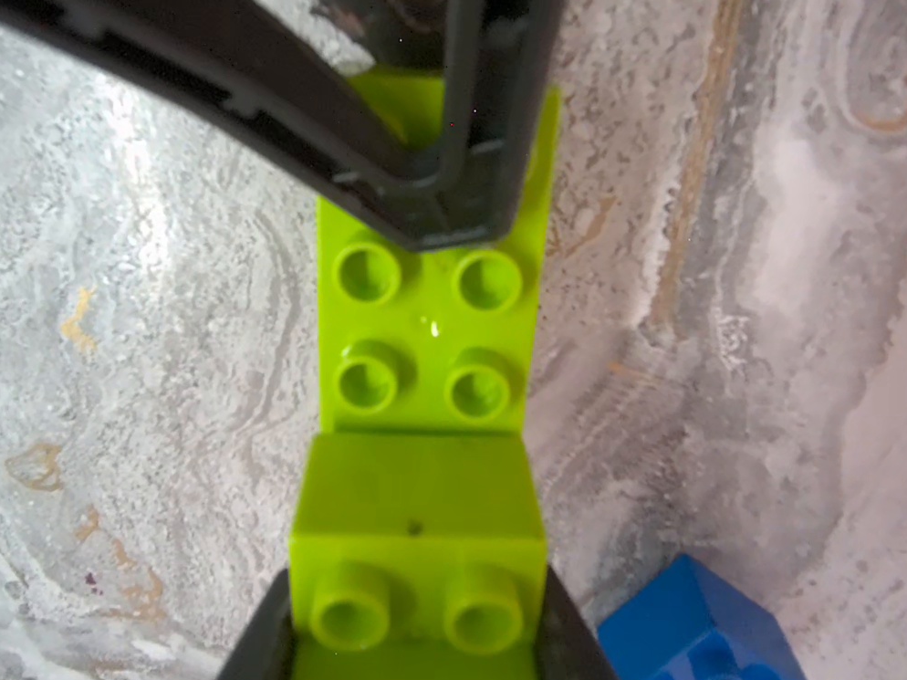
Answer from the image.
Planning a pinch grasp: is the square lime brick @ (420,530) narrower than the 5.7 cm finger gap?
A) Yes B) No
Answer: A) Yes
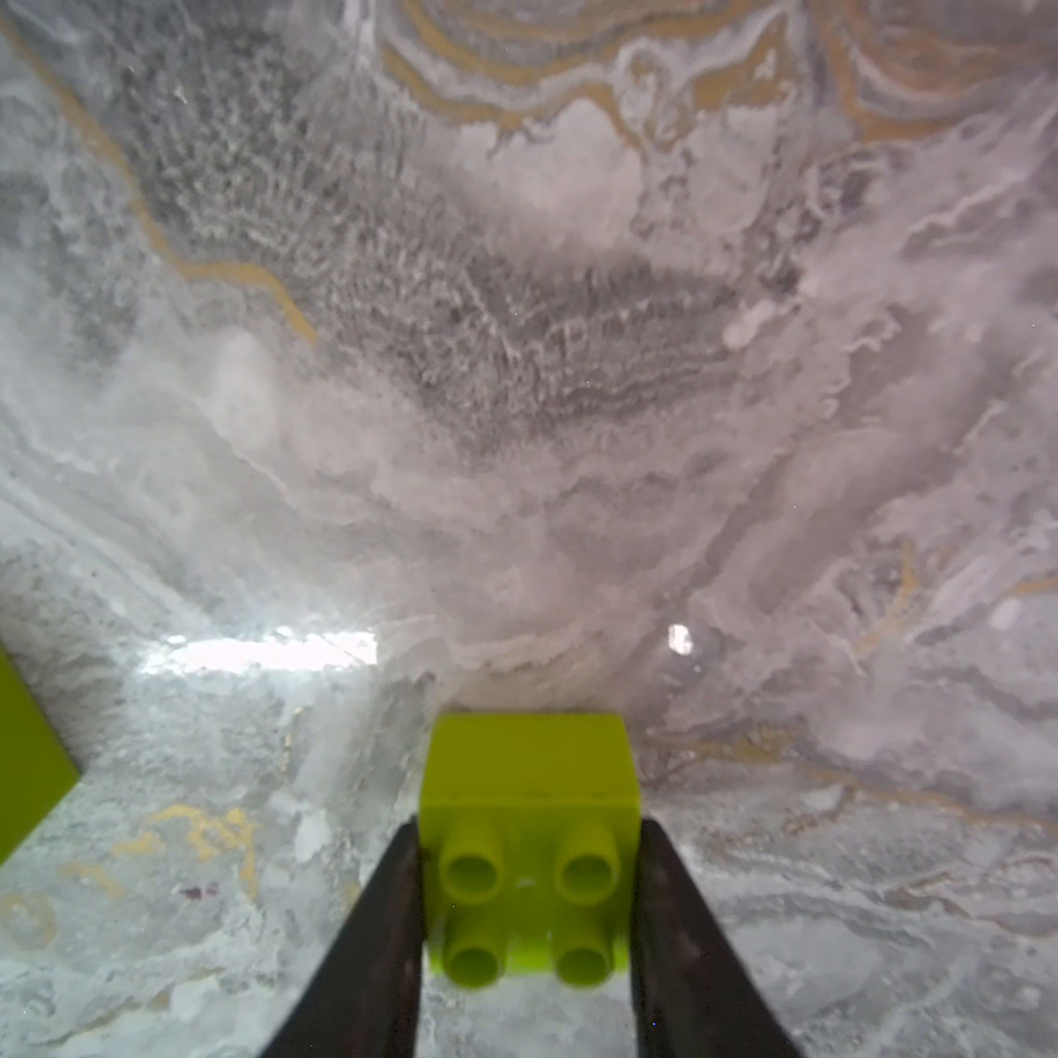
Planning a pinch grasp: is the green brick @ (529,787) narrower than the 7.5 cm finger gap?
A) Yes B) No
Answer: A) Yes
